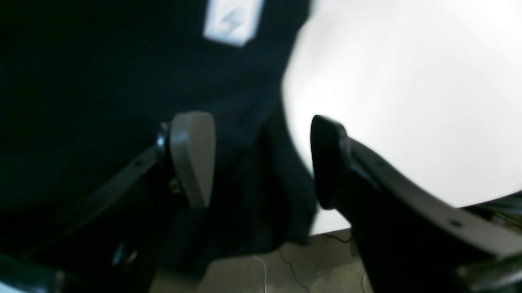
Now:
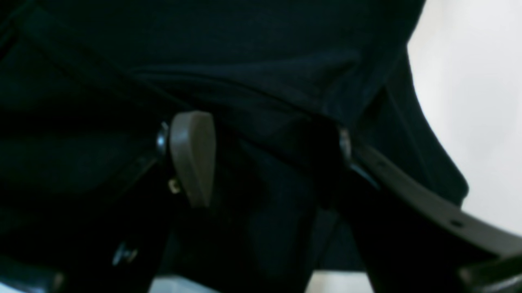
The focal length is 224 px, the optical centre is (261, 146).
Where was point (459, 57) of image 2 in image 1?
[312, 74]
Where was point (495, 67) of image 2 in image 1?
[335, 80]
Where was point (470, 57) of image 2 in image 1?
[318, 74]
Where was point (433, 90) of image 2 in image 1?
[297, 97]
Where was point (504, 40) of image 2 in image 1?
[339, 63]
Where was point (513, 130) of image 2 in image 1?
[352, 119]
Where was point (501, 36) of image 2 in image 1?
[337, 60]
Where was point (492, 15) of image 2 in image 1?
[330, 47]
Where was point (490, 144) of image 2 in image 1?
hidden
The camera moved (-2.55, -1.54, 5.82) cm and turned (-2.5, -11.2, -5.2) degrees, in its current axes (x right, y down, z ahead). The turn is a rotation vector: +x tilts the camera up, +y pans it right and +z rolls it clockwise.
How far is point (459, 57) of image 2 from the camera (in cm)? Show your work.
Match in image 1: (312, 74)
Lens distortion: small
With the camera's turn undone = (312, 74) rotated by (2.5, 11.2, 5.2) degrees = (370, 65)
Shift in x = 370 - 459 = -89 px
Pixels from centre = 370 - 261 = 109 px
Depth = (focal length * move right - pixels from centre * move ahead) / shift = (224 * (-2.55) - 109 * 5.82) / (-89) = (-571.2 - 634.38) / (-89) = -1205.58 / (-89) = 13.5 cm
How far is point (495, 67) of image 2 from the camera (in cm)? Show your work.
Match in image 1: (335, 80)
Lens distortion: small
With the camera's turn undone = (335, 80) rotated by (2.5, 11.2, 5.2) degrees = (396, 72)
Shift in x = 396 - 495 = -99 px
Pixels from centre = 396 - 261 = 135 px
Depth = (focal length * move right - pixels from centre * move ahead) / shift = (224 * (-2.55) - 135 * 5.82) / (-99) = (-571.2 - 785.7) / (-99) = -1356.9 / (-99) = 13.7 cm
